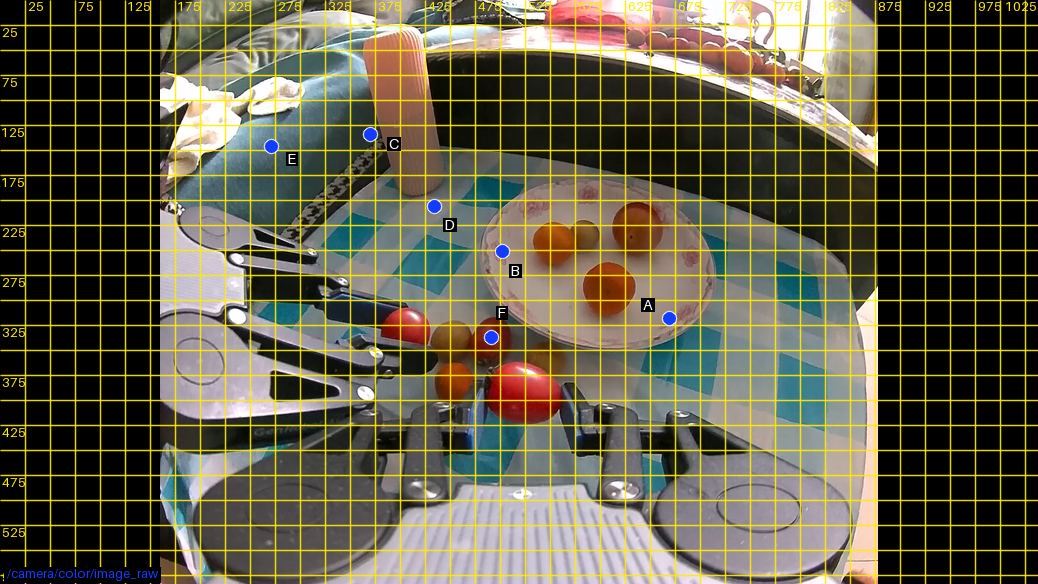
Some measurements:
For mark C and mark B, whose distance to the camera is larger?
Mark C

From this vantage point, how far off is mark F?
21.5 centimetres

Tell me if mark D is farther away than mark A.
Yes

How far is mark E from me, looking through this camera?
24.6 centimetres

